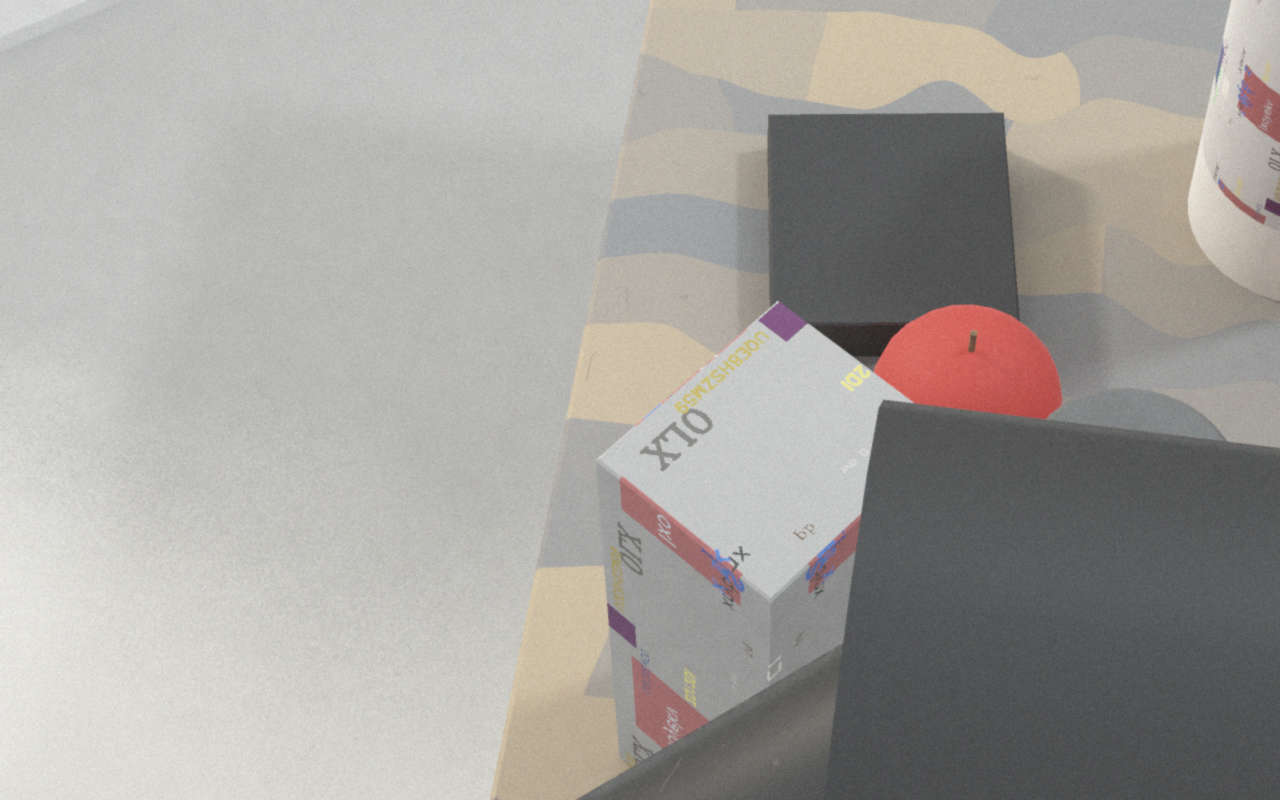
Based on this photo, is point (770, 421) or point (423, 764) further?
point (423, 764)

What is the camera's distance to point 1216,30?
1.110 m

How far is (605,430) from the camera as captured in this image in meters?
1.010

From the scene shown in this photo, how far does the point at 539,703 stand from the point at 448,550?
879 mm

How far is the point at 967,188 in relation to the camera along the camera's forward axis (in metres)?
1.041

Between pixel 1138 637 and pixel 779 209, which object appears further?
pixel 779 209

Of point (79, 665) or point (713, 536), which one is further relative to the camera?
point (79, 665)

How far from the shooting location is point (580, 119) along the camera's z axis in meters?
2.026

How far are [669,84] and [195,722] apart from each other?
0.792 m

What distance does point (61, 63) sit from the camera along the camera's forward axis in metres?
2.071

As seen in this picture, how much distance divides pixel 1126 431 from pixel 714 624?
36.4 centimetres

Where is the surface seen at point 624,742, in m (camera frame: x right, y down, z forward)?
(-0.005, 0.115, 0.920)

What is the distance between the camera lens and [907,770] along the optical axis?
39.5 cm

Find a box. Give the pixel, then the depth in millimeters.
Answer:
(888,220), 1033 millimeters

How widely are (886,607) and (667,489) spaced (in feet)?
1.230

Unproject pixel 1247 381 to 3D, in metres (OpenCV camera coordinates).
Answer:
(0.225, -0.007, 1.014)

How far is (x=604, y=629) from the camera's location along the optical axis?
0.963 metres

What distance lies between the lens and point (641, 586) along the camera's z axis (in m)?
0.815
